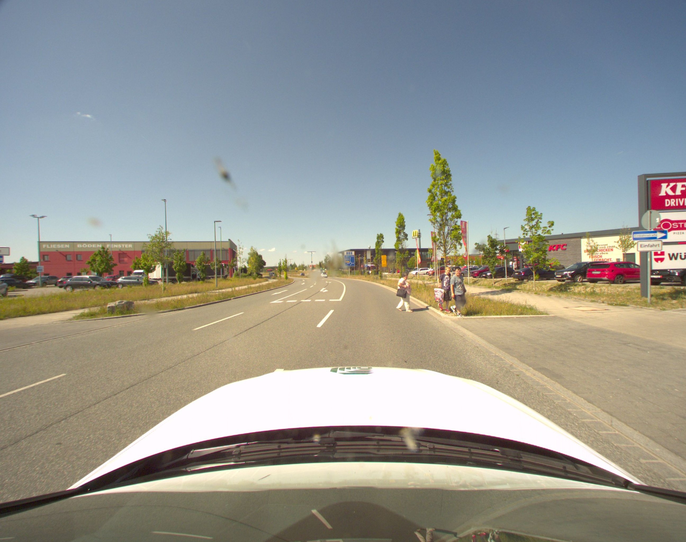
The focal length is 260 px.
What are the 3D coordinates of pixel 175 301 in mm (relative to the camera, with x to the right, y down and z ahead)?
(-9732, 1784, 14462)

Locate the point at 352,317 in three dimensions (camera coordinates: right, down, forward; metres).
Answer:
(0.16, 1.56, 8.37)

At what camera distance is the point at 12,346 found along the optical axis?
652cm

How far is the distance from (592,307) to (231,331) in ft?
36.3

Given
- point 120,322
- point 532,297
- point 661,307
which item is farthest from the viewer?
point 532,297

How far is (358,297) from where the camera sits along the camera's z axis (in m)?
14.9

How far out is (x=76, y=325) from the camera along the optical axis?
29.6 ft

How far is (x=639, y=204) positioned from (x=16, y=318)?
81.1 feet

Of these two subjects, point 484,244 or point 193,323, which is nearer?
point 193,323

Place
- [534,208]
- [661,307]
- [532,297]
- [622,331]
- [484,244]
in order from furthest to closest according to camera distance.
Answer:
[484,244] → [534,208] → [532,297] → [661,307] → [622,331]

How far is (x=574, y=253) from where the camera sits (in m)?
43.3

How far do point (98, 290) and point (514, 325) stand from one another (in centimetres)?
2942

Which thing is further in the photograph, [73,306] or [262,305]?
[73,306]

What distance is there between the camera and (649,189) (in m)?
9.16

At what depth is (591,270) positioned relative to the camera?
1903 cm

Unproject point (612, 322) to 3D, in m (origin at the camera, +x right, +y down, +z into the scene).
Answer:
(6.42, 1.27, 6.23)

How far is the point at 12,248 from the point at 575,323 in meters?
20.1

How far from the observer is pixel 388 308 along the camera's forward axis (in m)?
10.3

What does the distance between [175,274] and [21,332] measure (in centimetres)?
2808

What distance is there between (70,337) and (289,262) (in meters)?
45.4

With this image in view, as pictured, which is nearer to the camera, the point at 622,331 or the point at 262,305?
the point at 622,331

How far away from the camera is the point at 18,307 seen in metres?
11.2

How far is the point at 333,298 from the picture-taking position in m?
14.1
